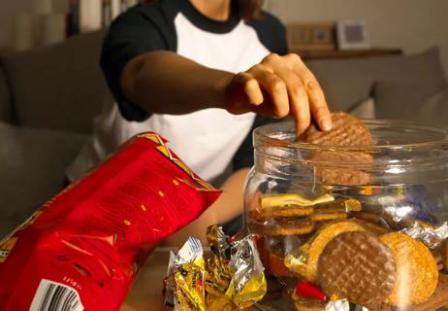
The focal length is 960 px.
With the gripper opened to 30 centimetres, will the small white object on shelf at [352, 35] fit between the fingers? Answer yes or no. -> yes
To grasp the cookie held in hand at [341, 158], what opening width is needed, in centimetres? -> approximately 7.4 centimetres
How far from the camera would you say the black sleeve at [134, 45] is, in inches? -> approximately 55.8 inches
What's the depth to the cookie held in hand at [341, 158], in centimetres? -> approximately 94.8 centimetres
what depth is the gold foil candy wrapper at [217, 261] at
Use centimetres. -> approximately 95.9 centimetres
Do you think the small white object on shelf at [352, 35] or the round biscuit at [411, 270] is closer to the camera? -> the round biscuit
